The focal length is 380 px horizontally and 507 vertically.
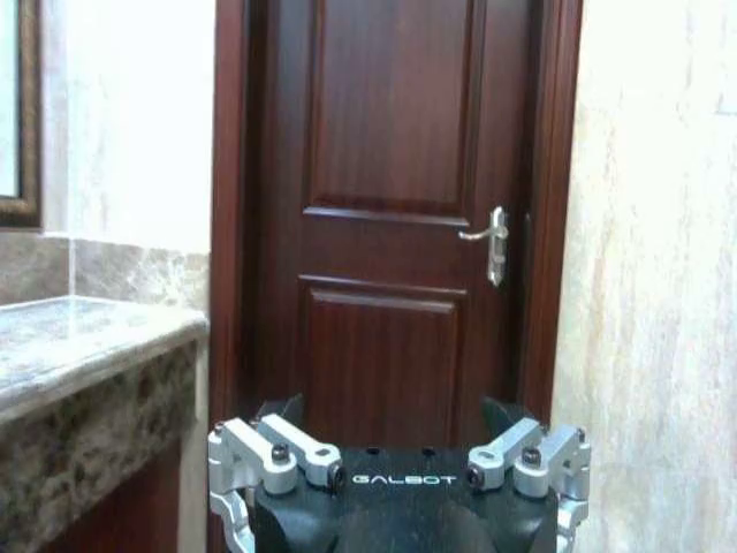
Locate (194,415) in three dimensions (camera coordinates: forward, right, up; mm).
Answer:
(913, -447, -249)

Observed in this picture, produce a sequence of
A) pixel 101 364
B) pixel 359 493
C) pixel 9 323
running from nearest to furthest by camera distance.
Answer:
pixel 359 493
pixel 101 364
pixel 9 323

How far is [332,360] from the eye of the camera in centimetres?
100.2

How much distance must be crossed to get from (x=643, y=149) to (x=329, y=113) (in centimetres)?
73.3

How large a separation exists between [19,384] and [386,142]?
78.1 cm

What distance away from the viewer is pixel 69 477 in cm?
58.1

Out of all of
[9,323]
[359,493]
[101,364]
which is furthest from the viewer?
[9,323]

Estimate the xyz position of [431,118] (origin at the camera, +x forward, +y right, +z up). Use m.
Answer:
(0.952, 0.142, 0.311)

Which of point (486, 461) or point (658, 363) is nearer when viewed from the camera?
point (486, 461)

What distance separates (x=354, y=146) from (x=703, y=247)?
2.676 ft

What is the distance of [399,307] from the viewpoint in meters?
0.981

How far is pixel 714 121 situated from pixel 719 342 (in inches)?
14.24

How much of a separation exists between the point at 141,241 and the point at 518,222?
93.8 centimetres

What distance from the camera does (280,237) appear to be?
994 mm

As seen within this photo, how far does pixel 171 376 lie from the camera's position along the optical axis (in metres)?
0.811

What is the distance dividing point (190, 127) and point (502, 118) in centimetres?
77.1

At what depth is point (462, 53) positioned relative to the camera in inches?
36.92

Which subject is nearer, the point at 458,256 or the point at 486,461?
the point at 486,461

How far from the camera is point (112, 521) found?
0.739 metres

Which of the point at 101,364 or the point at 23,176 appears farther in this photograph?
the point at 23,176

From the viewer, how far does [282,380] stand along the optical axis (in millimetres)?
1013

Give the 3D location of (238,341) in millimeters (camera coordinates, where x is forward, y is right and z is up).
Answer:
(918, -337, -113)

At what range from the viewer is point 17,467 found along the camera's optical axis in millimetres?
502
